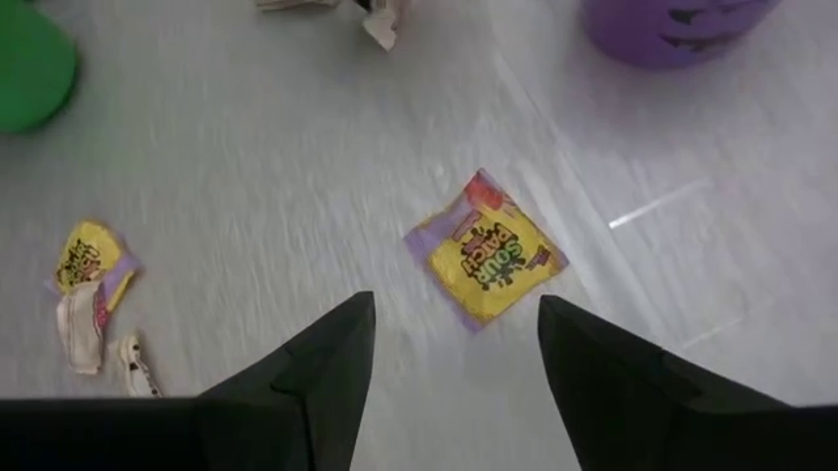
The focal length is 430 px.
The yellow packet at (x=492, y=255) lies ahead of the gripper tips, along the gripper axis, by 6.0 inches.
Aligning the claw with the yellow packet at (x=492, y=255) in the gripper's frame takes 1.4 inches right and 1.9 inches down.
